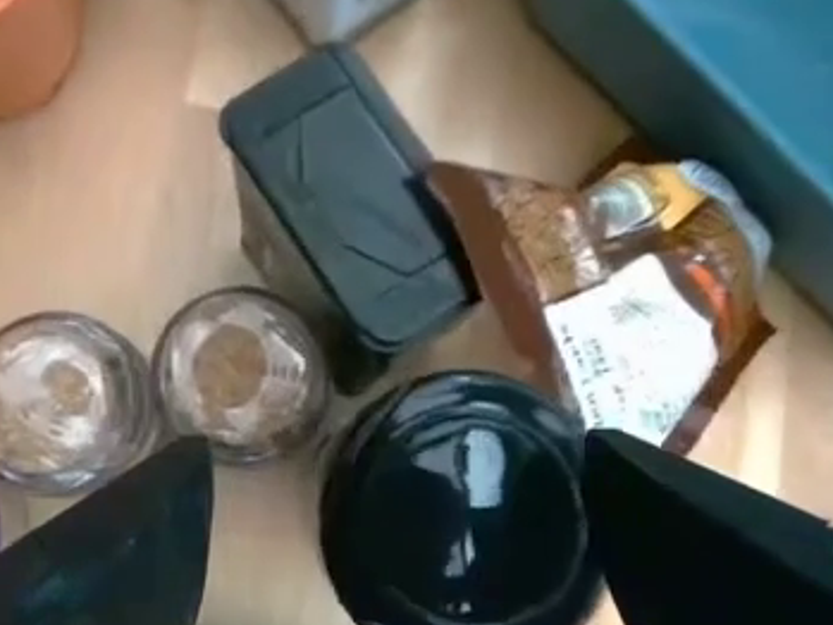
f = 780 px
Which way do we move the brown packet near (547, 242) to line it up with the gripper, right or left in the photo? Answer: left
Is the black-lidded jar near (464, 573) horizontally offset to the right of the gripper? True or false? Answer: true
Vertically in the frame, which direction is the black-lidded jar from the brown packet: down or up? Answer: down
